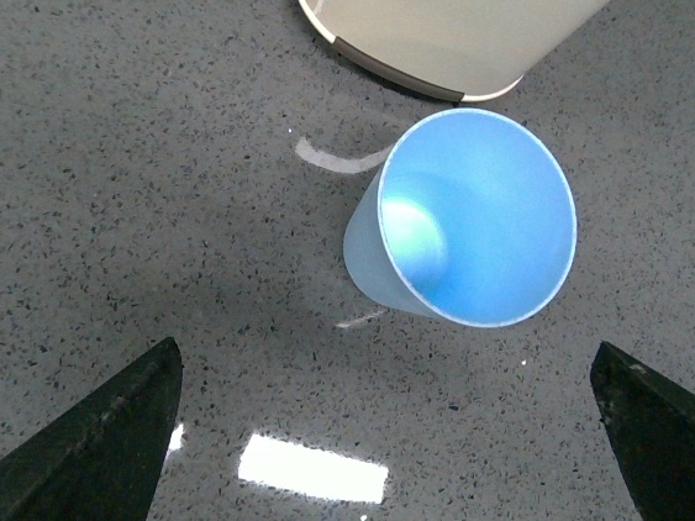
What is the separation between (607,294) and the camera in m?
0.282

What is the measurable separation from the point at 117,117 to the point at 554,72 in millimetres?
247

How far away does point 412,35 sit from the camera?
8.56 inches

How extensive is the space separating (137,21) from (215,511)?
0.739ft

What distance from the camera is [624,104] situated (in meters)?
0.310

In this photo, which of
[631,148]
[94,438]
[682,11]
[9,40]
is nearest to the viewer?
[94,438]

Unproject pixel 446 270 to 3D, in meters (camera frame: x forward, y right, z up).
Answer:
(0.246, 0.049, -0.005)

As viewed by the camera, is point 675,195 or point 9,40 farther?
point 675,195

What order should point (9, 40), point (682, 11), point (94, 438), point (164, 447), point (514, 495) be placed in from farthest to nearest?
point (682, 11)
point (514, 495)
point (9, 40)
point (164, 447)
point (94, 438)

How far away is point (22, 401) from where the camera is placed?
19.2 centimetres

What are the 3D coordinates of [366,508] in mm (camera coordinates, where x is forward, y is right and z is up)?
(223, 8, -114)

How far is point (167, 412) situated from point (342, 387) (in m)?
0.147

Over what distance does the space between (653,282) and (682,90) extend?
0.135 m

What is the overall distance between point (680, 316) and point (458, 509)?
0.178 m

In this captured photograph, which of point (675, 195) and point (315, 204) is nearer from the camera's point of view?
point (315, 204)

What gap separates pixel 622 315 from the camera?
11.14 inches

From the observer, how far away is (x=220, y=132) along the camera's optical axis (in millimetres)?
233

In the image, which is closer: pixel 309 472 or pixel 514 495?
pixel 309 472

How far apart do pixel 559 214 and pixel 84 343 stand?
0.647 ft

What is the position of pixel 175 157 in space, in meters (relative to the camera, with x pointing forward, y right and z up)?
(0.226, -0.079, 0.047)

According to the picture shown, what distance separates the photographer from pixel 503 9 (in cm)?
19.4

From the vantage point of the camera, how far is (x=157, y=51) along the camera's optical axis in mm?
231

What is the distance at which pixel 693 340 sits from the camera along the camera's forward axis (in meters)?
0.294
